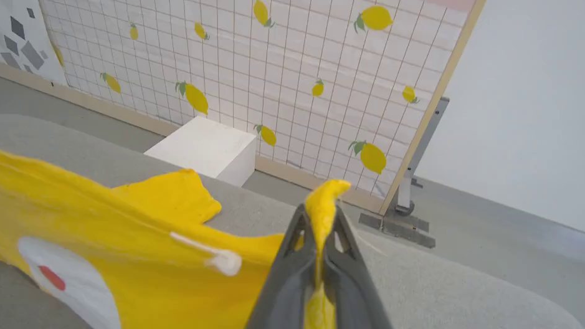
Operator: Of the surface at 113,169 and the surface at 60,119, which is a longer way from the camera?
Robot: surface at 60,119
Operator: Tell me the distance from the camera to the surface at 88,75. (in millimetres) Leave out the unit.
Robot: 1131
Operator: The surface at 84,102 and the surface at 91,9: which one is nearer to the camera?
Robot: surface at 91,9
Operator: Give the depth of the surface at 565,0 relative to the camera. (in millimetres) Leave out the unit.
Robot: 684
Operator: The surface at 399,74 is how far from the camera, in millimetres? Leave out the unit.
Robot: 742
